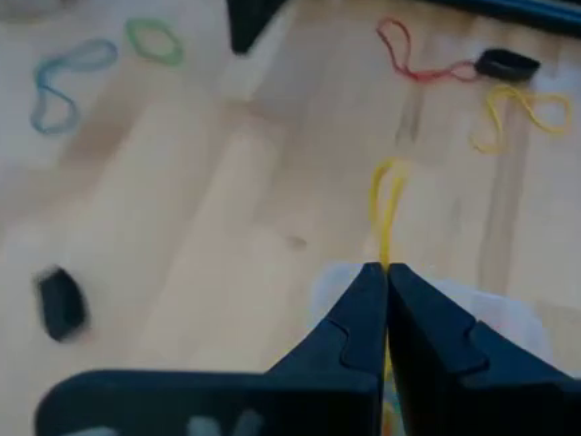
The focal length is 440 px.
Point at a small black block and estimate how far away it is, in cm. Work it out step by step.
Position in the image: (62, 298)
Edges: (52, 268), (69, 336)
Size in the image = √((69 − 52)² + (336 − 268)²) = 70 px
True size ≈ 5.3 cm
Depth = focal length × true size ÷ size in the image = 440 × 5.3 ÷ 70 = 33.3 cm
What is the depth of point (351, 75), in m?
0.433
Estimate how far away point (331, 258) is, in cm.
35.1
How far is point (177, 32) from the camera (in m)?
0.450
